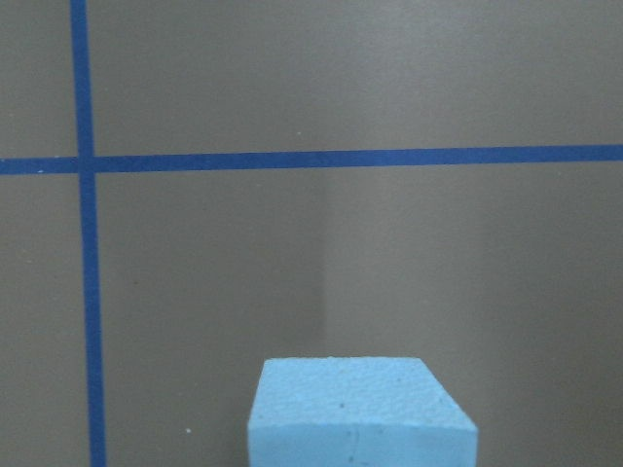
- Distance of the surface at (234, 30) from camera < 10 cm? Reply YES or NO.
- NO
